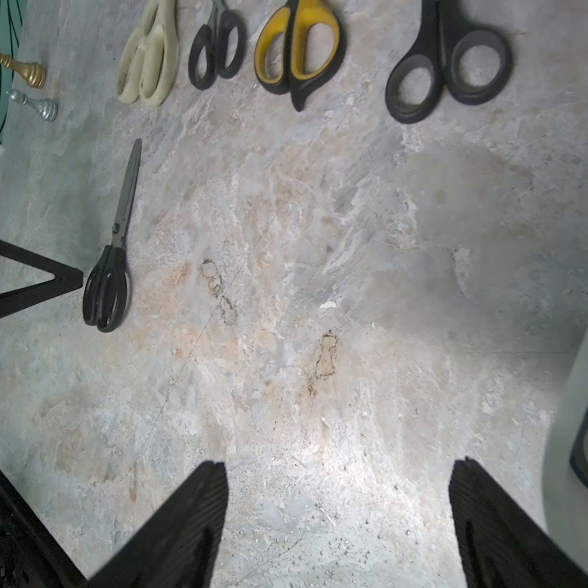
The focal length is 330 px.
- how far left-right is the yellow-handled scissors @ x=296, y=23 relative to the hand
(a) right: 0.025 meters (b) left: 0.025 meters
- (b) left: 0.025 meters
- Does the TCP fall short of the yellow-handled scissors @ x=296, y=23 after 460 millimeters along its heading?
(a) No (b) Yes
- (a) No
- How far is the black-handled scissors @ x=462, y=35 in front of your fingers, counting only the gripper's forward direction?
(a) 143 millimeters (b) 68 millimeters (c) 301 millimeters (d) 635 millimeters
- (a) 143 millimeters
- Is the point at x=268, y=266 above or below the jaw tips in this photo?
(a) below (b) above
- (b) above
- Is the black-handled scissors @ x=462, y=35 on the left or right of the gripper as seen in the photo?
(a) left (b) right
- (b) right
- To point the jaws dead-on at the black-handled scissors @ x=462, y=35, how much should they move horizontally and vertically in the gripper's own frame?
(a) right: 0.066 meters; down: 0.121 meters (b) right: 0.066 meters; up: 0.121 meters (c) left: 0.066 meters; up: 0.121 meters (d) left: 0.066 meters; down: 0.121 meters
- (b) right: 0.066 meters; up: 0.121 meters
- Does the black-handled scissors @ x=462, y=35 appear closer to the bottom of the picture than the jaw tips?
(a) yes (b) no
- (b) no
